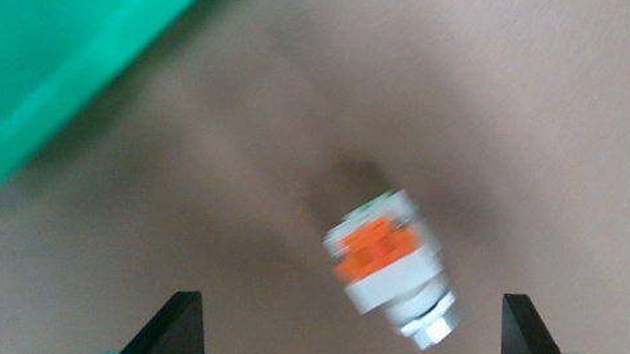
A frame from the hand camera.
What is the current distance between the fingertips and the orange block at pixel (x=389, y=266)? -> 5.3 cm
